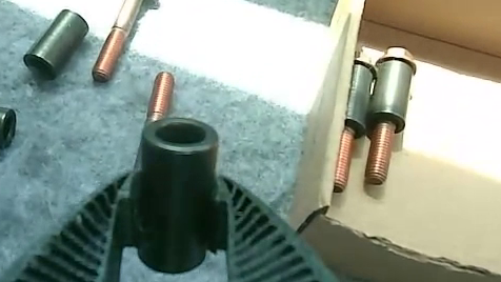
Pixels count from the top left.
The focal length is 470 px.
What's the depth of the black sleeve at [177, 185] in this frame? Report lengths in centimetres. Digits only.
11.1

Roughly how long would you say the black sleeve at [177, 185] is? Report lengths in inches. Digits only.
1.5

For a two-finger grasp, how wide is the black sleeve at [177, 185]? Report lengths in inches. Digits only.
0.8

